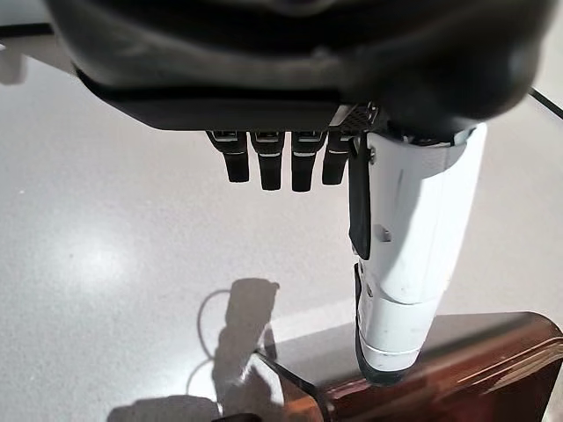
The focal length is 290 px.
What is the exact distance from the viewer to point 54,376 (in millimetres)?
473

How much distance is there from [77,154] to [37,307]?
367mm

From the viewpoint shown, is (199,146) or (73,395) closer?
(73,395)

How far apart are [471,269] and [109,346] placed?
2.739 ft

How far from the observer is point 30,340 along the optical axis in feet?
1.62

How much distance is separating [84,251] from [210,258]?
0.823 feet

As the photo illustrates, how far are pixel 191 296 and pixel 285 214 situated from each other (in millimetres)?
289

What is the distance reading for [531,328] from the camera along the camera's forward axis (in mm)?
310

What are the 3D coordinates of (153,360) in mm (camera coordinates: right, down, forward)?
(-244, 273, 512)

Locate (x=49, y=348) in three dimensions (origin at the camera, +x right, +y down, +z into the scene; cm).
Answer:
(-41.5, 24.4, 49.2)

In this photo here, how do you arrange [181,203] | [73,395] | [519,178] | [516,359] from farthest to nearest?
[519,178], [181,203], [73,395], [516,359]

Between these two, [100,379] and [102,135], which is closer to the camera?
[100,379]

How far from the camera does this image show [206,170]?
753mm

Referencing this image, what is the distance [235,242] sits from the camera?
2.184ft

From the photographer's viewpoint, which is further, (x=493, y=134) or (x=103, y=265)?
(x=493, y=134)

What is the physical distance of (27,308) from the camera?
517mm

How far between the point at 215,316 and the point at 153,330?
0.11 m

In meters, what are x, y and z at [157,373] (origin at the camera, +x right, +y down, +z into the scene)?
(-0.233, 0.291, 0.502)

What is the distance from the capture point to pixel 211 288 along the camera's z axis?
23.54 inches

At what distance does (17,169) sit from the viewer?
65.3 cm

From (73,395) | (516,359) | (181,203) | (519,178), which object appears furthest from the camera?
(519,178)

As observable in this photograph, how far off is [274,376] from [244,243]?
0.907 feet

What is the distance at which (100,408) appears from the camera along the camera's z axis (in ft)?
1.52
